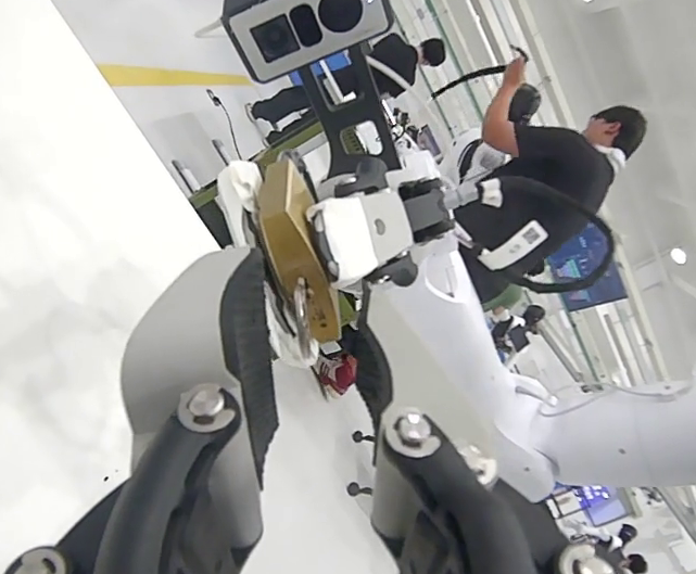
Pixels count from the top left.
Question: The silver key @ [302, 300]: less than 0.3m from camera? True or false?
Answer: true

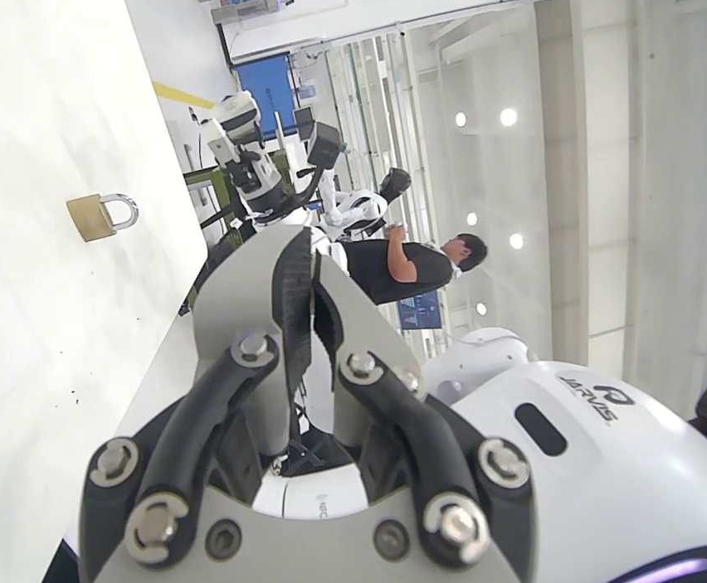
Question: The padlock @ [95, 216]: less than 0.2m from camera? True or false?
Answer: false

